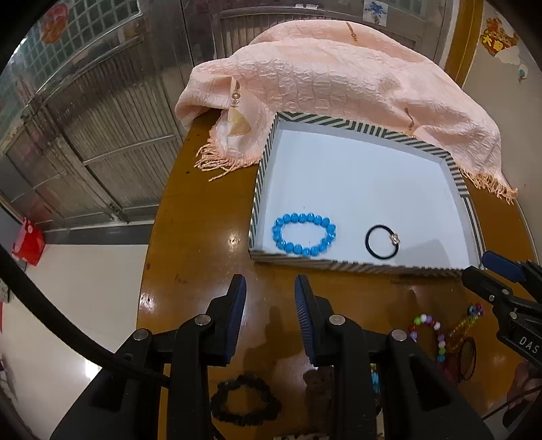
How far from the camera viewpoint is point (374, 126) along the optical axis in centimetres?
27.5

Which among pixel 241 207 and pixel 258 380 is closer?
pixel 258 380

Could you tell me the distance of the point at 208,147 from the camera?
0.306 meters

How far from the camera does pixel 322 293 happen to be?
8.00 inches

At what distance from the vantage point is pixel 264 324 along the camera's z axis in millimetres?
190

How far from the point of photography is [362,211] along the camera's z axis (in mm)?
244

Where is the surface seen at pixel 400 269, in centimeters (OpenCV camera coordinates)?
(13.2, 4.3, 18.0)

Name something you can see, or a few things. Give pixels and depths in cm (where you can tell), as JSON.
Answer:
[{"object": "red bin", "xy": [29, 242]}, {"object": "metal charm", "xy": [383, 243], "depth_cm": 22.3}, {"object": "multicoloured bead bracelet", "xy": [429, 333]}, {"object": "blue bead bracelet", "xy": [304, 234]}, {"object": "dark bead bracelet", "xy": [245, 400]}, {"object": "striped-rim white tray", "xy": [268, 152], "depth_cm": 25.3}]

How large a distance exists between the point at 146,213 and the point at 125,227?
0.236 metres

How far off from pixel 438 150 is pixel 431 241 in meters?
0.186

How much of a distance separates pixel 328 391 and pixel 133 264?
129.1 cm

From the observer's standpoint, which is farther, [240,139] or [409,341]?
[240,139]

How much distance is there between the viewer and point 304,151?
0.951 feet

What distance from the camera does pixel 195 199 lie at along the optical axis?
0.263 m

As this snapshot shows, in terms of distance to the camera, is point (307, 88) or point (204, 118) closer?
point (307, 88)

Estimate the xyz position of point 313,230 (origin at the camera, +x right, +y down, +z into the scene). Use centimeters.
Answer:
(4.8, 0.4, 23.2)

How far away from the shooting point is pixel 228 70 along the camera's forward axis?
259mm

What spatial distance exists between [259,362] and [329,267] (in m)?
0.117
